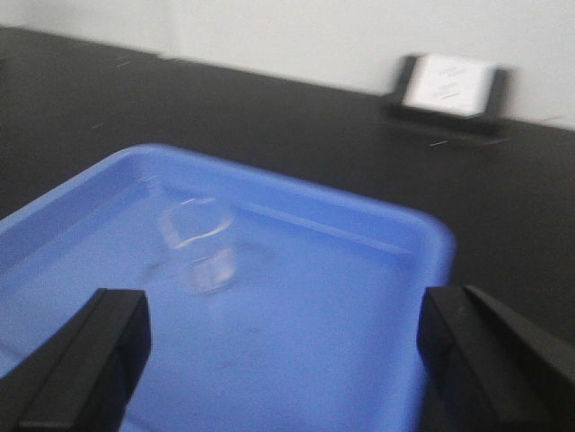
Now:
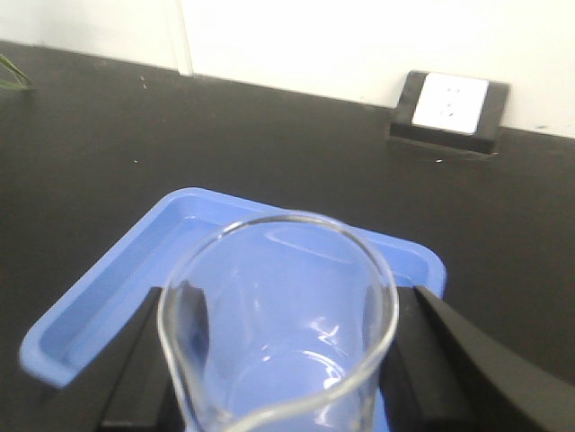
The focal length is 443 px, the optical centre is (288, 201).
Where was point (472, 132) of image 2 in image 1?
[473, 116]
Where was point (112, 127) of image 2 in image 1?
[79, 96]
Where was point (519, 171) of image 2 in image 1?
[527, 157]
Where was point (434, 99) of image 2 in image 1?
[434, 80]
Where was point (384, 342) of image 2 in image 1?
moved
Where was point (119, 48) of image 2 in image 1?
[101, 28]
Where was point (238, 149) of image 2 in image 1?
[214, 122]
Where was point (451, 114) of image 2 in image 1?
[450, 97]
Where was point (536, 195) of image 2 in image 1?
[548, 180]
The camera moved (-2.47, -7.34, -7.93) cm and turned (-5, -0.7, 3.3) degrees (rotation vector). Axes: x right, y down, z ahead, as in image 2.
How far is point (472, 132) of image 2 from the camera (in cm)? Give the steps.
Same point in image 1: (473, 116)
Lens distortion: small
With the camera's turn undone = (473, 116) rotated by (5, 0.7, -3.3) degrees = (477, 64)
Disparity in y = 64 - 132 = -68 px
Pixels from centre = 64 - 201 = -137 px
Depth = (focal length × move down - pixels from centre × move ahead) / disparity = (443 × (-7.34) - (-137) × (-7.93)) / (-68) = (-3251.62 - 1086.41) / (-68) = -4338.03 / (-68) = 63.8 cm
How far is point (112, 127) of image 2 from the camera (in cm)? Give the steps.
Same point in image 1: (79, 96)
Lens distortion: small
With the camera's turn undone = (79, 96) rotated by (5, 0.7, -3.3) degrees = (74, 67)
Disparity in y = 67 - 127 = -60 px
Pixels from centre = 67 - 201 = -134 px
Depth = (focal length × move down - pixels from centre × move ahead) / disparity = (443 × (-7.34) - (-134) × (-7.93)) / (-60) = (-3251.62 - 1062.62) / (-60) = -4314.24 / (-60) = 71.9 cm
